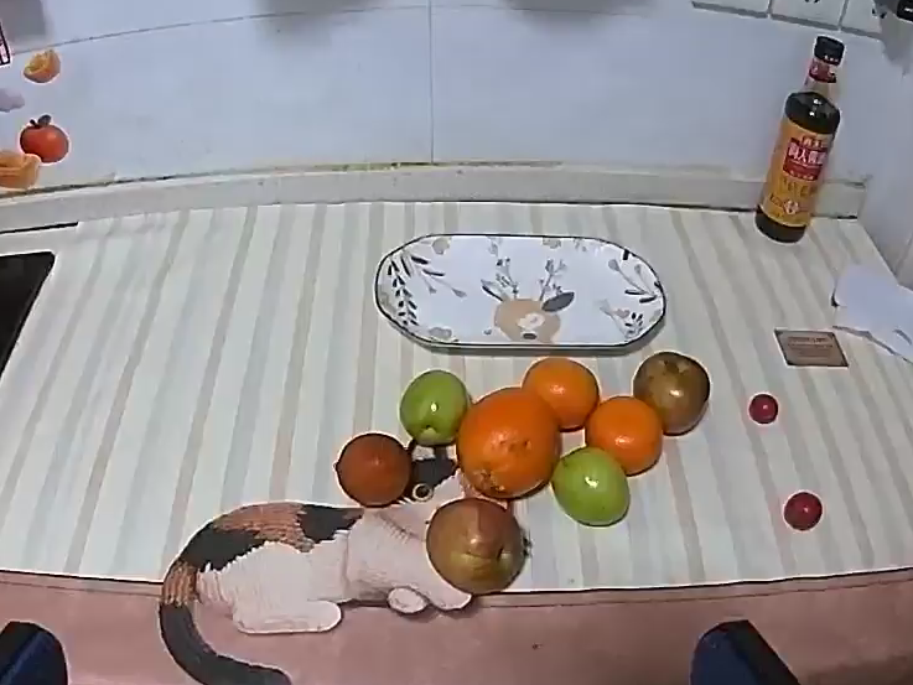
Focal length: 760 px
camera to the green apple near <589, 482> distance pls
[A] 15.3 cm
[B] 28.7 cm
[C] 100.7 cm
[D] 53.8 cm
[D]

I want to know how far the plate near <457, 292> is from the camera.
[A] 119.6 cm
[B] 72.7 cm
[B]

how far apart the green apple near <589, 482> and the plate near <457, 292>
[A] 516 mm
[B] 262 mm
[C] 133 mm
[B]

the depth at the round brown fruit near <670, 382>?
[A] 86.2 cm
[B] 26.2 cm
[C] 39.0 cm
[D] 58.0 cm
[D]

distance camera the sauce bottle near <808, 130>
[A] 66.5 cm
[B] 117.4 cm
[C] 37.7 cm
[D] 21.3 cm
[A]

